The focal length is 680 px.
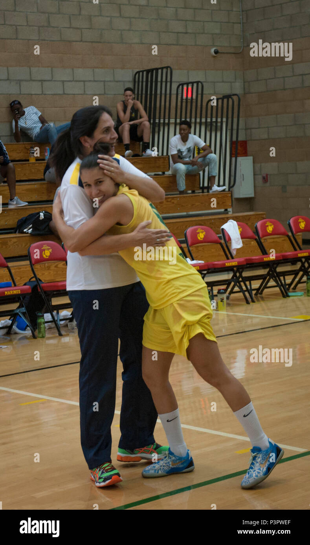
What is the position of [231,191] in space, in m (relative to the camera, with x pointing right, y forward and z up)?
(1.34, 12.04, 1.44)

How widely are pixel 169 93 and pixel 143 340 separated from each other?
10.6 meters

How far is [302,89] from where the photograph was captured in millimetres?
12844

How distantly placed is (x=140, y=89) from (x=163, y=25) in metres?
1.31

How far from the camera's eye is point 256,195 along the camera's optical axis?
13695 mm

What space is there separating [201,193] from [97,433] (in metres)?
8.66

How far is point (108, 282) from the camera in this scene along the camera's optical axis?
2.79m

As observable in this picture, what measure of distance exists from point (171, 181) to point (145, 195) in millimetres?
8656

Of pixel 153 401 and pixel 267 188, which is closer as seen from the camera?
pixel 153 401

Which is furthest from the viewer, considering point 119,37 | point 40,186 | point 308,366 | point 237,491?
point 119,37

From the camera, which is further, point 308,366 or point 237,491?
point 308,366

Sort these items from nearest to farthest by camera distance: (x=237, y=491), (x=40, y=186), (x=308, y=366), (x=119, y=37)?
(x=237, y=491) → (x=308, y=366) → (x=40, y=186) → (x=119, y=37)

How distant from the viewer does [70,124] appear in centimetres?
284

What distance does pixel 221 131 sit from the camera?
11.6 meters

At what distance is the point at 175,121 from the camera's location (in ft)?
39.8

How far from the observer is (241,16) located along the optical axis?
44.9 feet

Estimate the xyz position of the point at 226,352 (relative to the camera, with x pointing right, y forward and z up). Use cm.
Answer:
(57, 547, -64)

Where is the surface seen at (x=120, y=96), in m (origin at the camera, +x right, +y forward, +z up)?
(-0.62, 12.35, 3.18)

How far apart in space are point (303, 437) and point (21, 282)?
5.56 metres

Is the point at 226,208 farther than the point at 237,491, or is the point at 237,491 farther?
the point at 226,208

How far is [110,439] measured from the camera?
9.49 ft

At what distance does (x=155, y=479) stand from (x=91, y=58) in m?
10.3

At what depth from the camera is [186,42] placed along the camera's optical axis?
1307 cm
